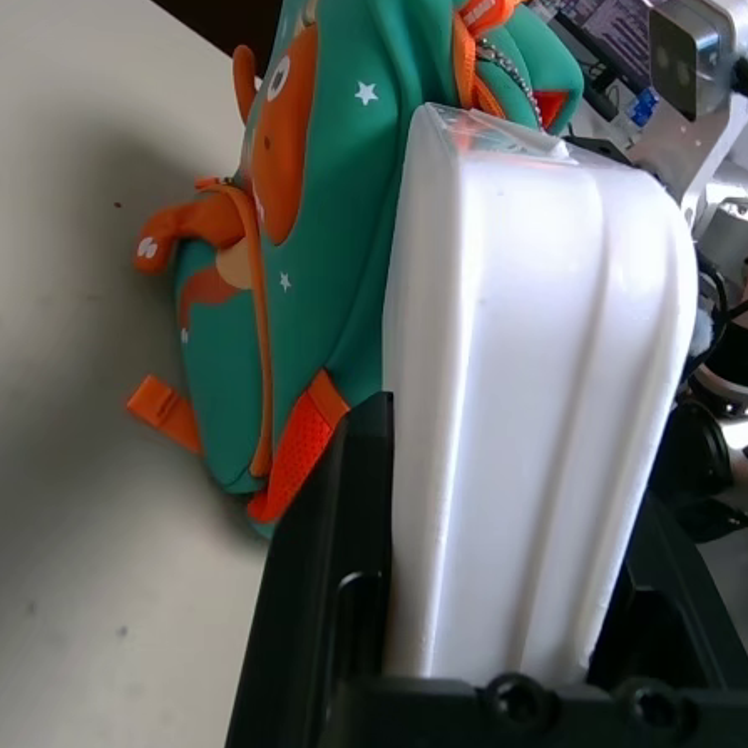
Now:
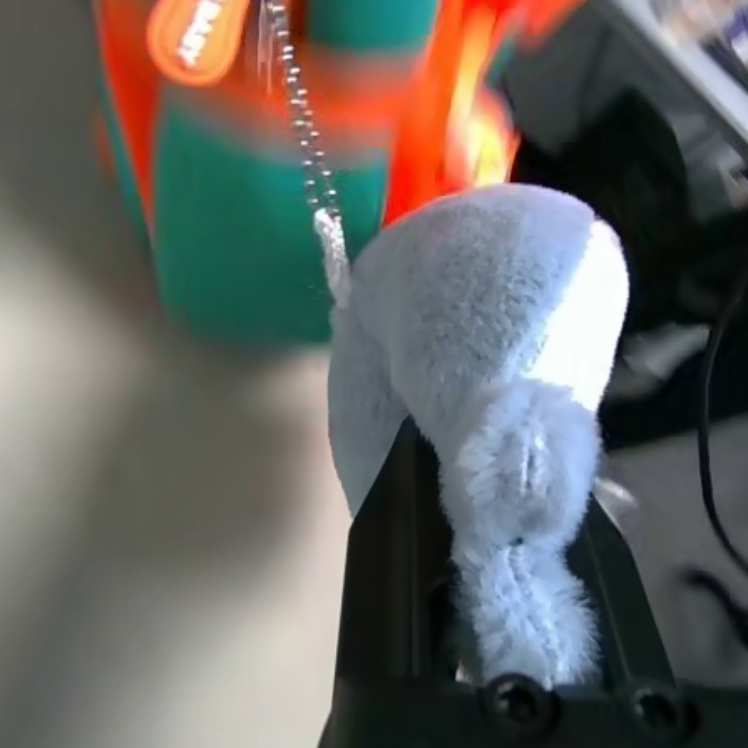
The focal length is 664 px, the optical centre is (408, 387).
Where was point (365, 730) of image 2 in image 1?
on the gripper
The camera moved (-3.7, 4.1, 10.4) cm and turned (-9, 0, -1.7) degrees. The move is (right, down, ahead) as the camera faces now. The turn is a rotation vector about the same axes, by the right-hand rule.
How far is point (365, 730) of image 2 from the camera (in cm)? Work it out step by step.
Same point in image 1: it moves with the camera, so can't triangulate
Depth by eye ≈ 6.1 cm
